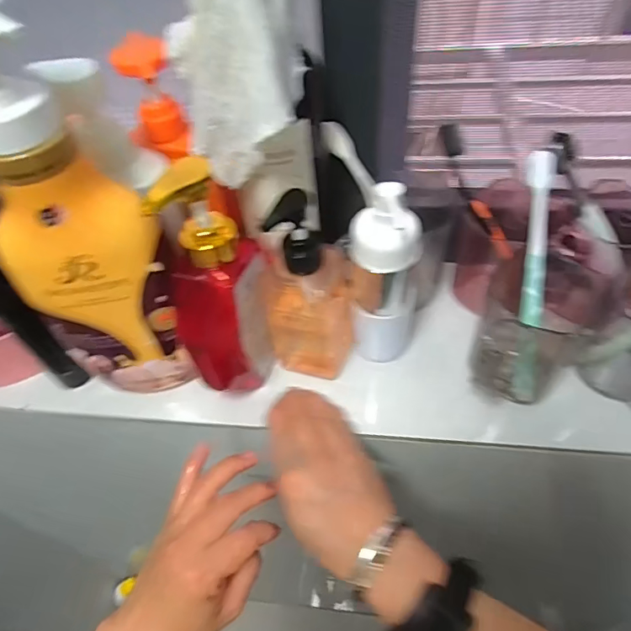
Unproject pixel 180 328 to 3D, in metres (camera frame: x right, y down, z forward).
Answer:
(-0.099, 0.010, 0.351)

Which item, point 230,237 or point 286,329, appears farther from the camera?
point 286,329

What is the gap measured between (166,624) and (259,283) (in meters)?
0.23

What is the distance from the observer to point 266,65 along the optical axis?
0.884ft

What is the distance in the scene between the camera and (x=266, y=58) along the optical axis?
0.880 ft

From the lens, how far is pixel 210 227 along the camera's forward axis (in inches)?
12.44

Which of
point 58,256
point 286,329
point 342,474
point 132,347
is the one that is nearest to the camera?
point 58,256

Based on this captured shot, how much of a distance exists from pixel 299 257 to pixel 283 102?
0.10 m

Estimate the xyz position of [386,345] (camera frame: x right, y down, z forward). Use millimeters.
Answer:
(62, 26, 417)

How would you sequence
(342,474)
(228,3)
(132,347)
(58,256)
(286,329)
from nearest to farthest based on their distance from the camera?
1. (228,3)
2. (58,256)
3. (342,474)
4. (132,347)
5. (286,329)

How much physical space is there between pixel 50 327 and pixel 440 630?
328 millimetres

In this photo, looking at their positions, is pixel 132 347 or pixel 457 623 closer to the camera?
pixel 457 623

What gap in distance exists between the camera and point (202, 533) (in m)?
0.31

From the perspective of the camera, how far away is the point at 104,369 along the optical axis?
38.4 centimetres

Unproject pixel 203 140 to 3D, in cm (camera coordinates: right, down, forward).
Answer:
(-7.6, -11.9, 32.4)

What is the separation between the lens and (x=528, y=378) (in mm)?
379

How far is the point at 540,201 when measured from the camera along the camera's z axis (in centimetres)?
34.4

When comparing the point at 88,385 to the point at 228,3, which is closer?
the point at 228,3

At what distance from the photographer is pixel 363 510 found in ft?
1.04

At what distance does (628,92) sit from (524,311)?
1.778ft

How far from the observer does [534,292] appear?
14.20 inches

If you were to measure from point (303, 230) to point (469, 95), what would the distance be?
0.57 meters

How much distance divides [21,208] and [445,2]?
750 millimetres
